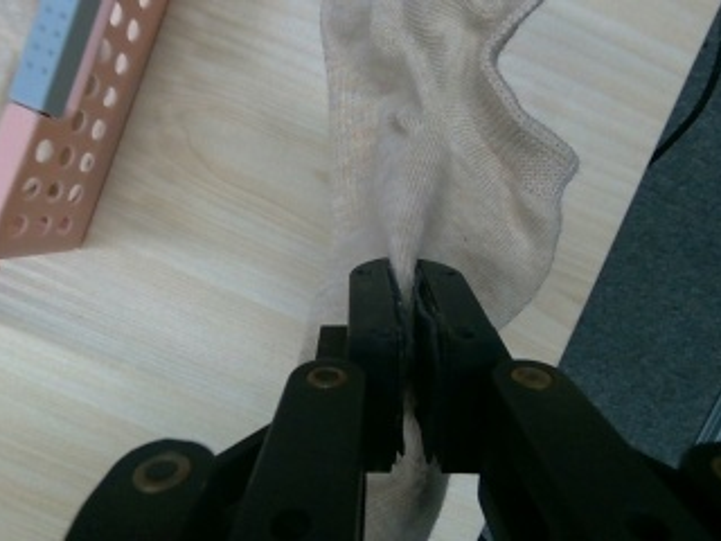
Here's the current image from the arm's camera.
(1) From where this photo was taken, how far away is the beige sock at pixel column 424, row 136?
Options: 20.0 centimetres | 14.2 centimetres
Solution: 14.2 centimetres
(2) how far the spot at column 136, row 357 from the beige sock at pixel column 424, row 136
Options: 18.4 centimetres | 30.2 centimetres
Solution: 18.4 centimetres
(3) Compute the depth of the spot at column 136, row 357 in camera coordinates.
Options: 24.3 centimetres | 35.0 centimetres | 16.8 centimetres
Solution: 24.3 centimetres
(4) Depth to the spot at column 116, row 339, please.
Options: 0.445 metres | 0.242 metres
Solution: 0.242 metres
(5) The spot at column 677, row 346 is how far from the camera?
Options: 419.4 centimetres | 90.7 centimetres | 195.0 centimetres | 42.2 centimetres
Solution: 90.7 centimetres
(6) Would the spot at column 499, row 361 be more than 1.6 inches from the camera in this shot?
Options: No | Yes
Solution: Yes
